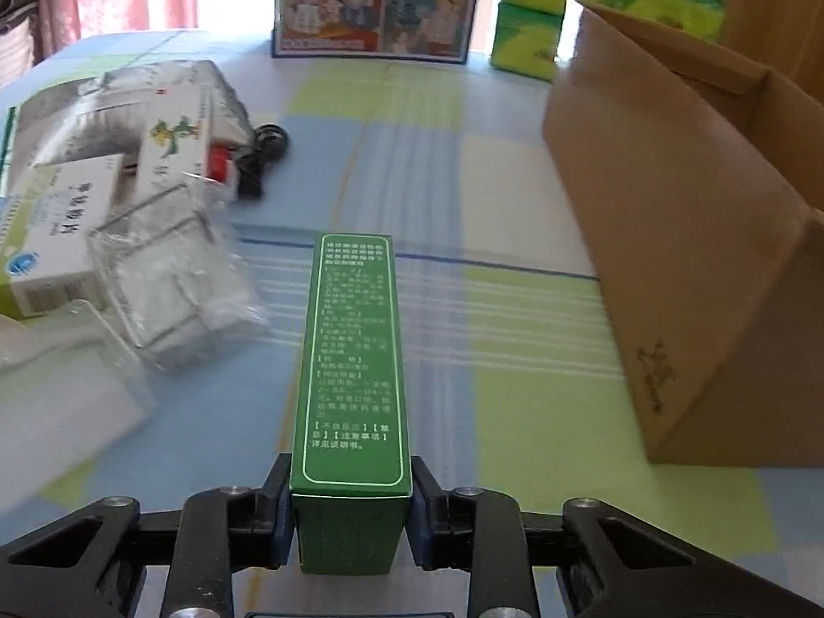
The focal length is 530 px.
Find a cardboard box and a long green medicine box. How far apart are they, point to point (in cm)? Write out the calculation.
Cardboard box: at (37, 265), depth ≈ 23.1 cm
Long green medicine box: at (352, 482), depth ≈ 11.0 cm
Difference in the image plane ≈ 17.0 cm
Depth difference = 23.1 - 11.0 = 12.1 cm
Straight-line distance = √(difference in the image plane² + depth difference²) = √(17.0² + 12.1²) = 20.9 cm
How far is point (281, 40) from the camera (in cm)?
50.0
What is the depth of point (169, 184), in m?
0.265
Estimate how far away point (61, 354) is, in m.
0.223
